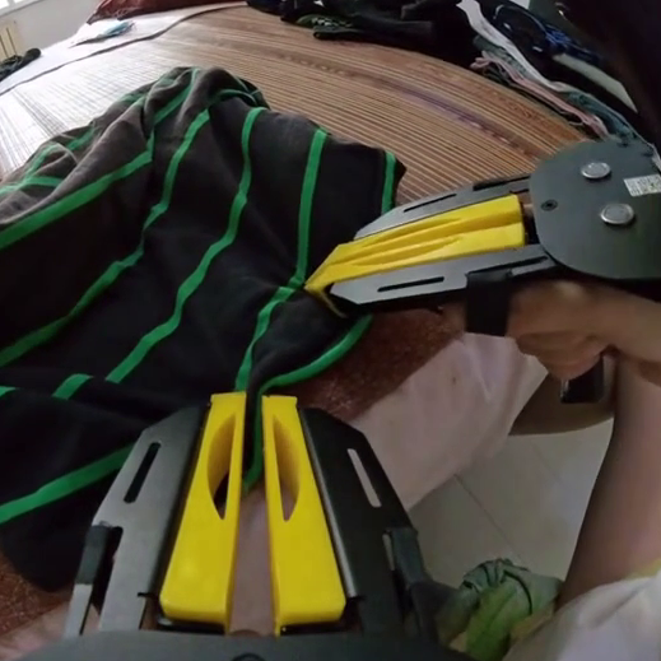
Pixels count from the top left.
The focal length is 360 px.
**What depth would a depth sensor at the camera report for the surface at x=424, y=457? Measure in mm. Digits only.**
274

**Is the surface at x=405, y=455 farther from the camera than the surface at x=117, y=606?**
Yes

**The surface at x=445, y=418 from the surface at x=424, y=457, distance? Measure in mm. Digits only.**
35

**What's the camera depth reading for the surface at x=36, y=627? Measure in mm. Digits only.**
116

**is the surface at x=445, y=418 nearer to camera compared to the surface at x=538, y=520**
Yes

